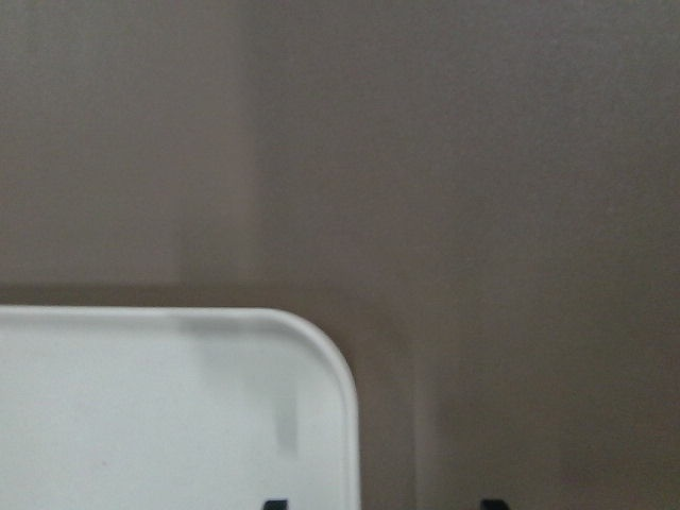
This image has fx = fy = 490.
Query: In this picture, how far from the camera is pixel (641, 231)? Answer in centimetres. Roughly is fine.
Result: 15 cm.
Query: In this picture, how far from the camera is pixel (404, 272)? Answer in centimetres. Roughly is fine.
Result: 17 cm.
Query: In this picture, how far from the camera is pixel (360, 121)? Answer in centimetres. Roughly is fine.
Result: 17 cm.
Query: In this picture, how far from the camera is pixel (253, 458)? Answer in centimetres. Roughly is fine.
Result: 18 cm.
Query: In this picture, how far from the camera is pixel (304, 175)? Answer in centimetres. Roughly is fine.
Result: 18 cm.
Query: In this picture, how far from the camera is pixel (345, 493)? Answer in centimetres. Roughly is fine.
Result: 17 cm.
